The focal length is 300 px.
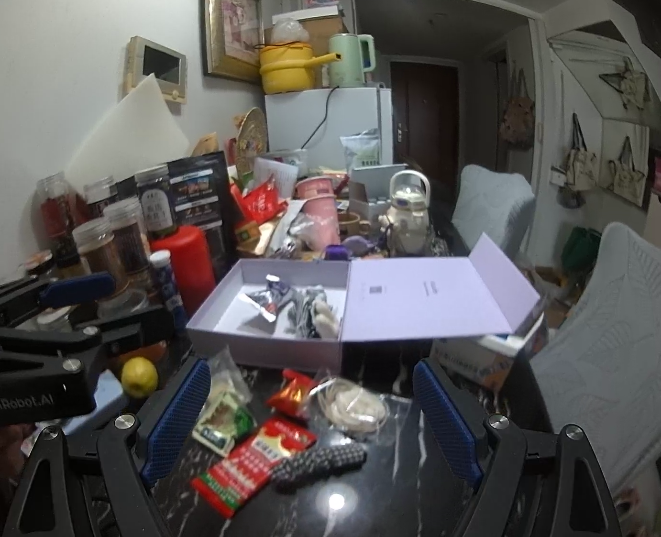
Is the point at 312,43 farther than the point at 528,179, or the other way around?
the point at 528,179

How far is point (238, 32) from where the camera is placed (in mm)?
814

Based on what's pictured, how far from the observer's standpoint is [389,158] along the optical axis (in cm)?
109.5

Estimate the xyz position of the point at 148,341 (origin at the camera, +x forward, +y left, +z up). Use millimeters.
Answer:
(118, 86, -35)

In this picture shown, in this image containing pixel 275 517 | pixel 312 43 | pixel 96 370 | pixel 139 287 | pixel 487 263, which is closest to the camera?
pixel 96 370

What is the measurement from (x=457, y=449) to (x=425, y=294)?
35.5 cm

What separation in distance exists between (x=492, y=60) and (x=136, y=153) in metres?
3.412

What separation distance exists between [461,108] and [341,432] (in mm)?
4066

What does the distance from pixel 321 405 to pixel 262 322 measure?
0.201m

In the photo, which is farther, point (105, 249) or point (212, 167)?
point (212, 167)

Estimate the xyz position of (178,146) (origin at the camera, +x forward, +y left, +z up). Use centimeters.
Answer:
(63.8, 38.6, 31.9)

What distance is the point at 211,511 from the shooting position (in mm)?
197

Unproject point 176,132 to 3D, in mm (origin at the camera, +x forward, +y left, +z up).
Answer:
(627, 390, 357)

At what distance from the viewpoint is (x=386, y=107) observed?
3.332 feet

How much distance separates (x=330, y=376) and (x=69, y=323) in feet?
1.279

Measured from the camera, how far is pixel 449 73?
9.941 ft

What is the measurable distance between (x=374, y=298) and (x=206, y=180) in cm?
37.3

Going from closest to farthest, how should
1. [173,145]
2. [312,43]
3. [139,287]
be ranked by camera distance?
[139,287], [173,145], [312,43]

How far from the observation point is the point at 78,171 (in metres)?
0.360

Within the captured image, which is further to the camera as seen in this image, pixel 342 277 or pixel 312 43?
pixel 312 43

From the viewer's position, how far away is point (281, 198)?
0.687 meters

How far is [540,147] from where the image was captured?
1.468 m

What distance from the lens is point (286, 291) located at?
509 mm
